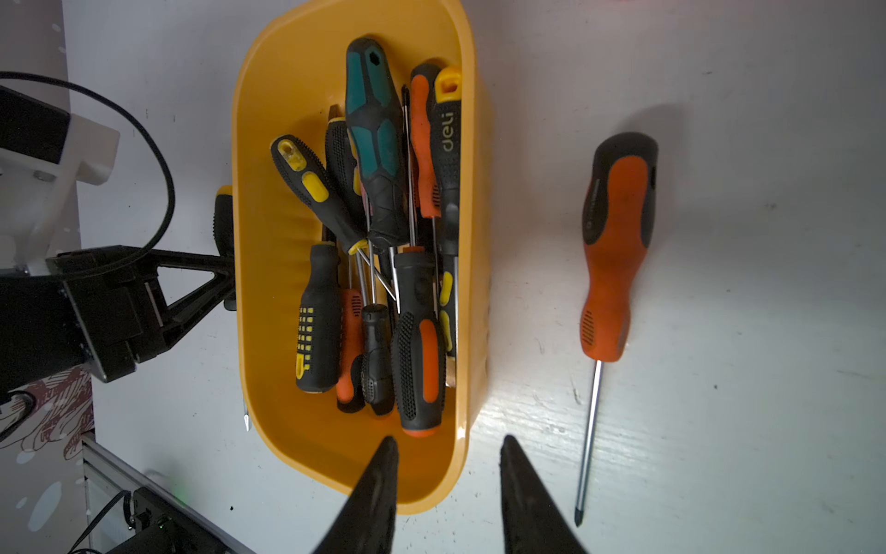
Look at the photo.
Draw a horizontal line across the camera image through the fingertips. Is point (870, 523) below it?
yes
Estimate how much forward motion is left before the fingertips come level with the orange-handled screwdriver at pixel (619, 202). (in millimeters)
74
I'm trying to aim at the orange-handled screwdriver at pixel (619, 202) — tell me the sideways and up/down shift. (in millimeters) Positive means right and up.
+77, +53
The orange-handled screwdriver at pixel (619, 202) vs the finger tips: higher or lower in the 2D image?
higher
